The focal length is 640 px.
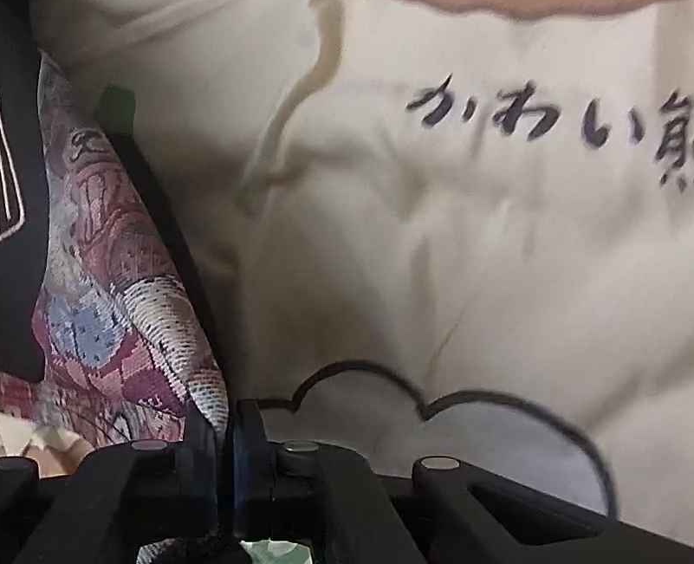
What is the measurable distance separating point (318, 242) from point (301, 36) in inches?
3.03

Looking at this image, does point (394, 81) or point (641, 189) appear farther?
point (394, 81)

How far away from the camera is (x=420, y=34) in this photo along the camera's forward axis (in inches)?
7.97

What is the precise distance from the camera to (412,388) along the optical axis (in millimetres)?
207

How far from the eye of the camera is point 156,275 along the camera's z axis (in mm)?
155

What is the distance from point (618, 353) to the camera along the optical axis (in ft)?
0.553

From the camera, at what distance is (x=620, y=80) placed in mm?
165

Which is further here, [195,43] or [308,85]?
[195,43]

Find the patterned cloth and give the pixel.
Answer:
(109, 284)

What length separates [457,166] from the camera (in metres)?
0.197

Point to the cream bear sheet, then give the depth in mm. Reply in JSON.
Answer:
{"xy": [535, 284], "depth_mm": 183}

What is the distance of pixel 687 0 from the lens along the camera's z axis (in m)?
0.151

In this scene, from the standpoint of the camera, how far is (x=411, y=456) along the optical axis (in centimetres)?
20.6

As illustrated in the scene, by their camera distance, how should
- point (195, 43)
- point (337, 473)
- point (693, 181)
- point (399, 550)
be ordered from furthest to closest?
point (195, 43) → point (693, 181) → point (337, 473) → point (399, 550)

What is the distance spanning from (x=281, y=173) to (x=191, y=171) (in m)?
0.050

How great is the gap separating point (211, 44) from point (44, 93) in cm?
9.7

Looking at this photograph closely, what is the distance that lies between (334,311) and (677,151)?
124mm

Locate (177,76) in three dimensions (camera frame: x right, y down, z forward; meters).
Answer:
(-0.073, -0.091, 0.269)

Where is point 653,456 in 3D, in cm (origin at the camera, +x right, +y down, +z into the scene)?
(8.6, 4.7, 16.0)
